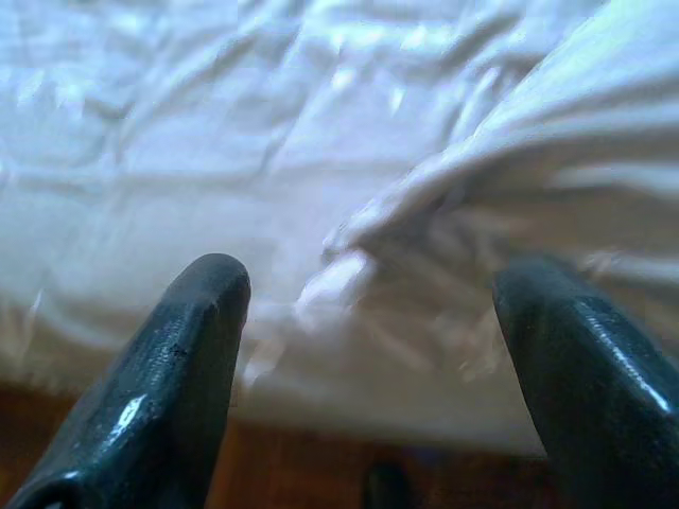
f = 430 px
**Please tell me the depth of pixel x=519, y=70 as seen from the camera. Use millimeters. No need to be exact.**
299

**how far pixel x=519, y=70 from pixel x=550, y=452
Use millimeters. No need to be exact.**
287

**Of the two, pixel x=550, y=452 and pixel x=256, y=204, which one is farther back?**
pixel x=256, y=204

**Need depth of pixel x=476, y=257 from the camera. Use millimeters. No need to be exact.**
206

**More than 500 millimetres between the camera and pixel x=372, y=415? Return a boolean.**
False

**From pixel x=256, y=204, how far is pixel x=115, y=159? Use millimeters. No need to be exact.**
108

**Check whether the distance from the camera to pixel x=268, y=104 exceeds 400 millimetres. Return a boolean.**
False

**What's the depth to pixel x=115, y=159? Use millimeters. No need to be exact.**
297

